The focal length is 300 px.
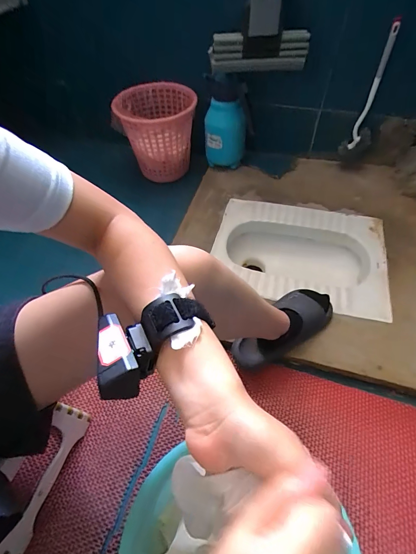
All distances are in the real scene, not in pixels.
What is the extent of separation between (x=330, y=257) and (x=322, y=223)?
11.1cm

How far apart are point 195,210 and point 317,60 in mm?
550

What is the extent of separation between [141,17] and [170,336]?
1183mm

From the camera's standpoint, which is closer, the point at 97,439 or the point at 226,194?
the point at 97,439

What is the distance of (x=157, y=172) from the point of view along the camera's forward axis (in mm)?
1126

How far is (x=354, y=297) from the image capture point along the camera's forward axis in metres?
0.79

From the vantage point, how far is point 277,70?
0.90m

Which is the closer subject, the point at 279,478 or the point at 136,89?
the point at 279,478

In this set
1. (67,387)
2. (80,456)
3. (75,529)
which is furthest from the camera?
(80,456)

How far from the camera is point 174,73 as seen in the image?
41.93 inches

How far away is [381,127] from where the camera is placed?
39.36 inches

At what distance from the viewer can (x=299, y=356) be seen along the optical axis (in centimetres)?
70.5

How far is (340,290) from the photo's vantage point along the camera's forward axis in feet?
2.61

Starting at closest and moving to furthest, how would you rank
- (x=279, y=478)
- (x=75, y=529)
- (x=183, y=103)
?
(x=279, y=478)
(x=75, y=529)
(x=183, y=103)

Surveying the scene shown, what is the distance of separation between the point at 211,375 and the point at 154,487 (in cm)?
43.3

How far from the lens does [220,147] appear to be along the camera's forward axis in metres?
1.07

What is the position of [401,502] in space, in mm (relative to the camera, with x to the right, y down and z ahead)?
(361, 420, 568)

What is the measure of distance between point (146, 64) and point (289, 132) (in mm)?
569

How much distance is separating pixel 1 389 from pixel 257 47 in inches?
38.02

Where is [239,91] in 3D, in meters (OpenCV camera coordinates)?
(0.100, -0.586, 0.963)

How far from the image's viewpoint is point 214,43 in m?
0.85

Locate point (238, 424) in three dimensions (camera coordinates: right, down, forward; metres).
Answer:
(0.019, 0.093, 0.193)
